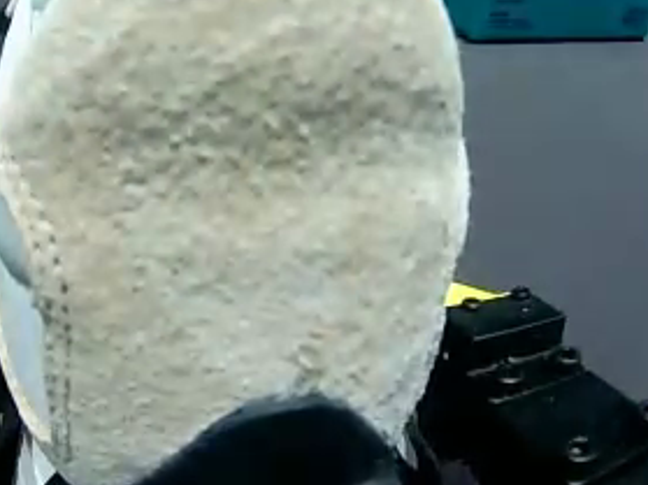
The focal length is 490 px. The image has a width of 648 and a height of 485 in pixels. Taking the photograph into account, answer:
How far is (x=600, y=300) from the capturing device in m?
0.169

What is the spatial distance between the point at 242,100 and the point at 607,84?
403mm

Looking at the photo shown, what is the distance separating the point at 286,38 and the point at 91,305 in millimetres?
35

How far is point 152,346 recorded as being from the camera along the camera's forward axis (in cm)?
5.1

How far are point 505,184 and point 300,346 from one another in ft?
0.645

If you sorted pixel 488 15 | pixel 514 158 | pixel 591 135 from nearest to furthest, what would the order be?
pixel 514 158 → pixel 591 135 → pixel 488 15

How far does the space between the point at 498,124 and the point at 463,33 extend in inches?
6.91

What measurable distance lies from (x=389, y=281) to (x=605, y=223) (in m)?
0.195

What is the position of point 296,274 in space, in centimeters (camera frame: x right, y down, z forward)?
(-0.3, 0.3, 5.3)

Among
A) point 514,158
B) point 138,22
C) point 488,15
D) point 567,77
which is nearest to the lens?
point 138,22

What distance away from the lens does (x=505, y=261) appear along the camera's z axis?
7.30 inches

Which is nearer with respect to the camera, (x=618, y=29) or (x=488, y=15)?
(x=488, y=15)

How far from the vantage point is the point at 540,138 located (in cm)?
26.6

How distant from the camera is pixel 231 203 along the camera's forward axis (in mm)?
49

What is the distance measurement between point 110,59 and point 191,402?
0.039 metres

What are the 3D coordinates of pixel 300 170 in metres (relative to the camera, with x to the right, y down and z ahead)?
(-0.002, -0.007, 0.050)

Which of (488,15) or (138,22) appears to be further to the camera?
(488,15)

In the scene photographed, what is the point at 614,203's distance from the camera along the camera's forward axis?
0.718 ft

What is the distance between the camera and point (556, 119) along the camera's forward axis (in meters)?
0.288

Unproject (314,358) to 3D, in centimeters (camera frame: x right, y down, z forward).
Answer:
(-0.1, 1.4, 5.6)

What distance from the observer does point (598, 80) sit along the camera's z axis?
1.153 ft

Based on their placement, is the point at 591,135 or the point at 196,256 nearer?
the point at 196,256

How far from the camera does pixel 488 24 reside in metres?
0.389
